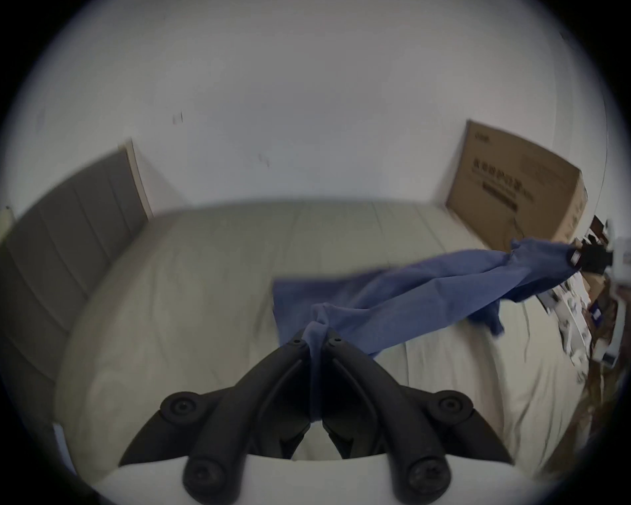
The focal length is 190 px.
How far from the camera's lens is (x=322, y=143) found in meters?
0.629

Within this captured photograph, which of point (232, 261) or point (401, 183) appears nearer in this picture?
point (232, 261)

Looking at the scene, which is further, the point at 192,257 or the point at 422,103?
the point at 422,103

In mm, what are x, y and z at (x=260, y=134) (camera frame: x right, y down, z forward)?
(-198, -425, 575)

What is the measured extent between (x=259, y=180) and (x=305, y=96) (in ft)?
1.195

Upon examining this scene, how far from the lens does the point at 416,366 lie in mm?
253

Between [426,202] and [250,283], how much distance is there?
0.901 m

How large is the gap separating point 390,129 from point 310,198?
17.18 inches

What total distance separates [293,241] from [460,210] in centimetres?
84.2

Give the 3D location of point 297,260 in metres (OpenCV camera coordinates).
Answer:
(-0.043, 0.019, 0.451)

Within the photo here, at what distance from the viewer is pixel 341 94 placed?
1.673ft

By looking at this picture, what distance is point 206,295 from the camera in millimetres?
348

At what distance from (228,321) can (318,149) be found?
0.633 meters

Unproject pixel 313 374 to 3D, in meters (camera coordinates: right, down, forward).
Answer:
(-0.001, 0.069, 0.094)

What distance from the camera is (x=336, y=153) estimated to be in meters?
0.659

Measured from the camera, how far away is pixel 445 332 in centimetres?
30.0

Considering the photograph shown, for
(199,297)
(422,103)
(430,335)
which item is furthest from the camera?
(422,103)

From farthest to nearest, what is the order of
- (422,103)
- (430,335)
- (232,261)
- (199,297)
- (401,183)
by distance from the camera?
(401,183) → (422,103) → (232,261) → (199,297) → (430,335)

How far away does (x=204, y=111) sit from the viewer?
1.556 feet

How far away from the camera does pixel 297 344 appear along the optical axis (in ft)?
0.306

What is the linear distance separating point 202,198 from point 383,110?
0.808 m

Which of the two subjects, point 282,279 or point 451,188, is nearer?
point 282,279

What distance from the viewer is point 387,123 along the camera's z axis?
587 millimetres
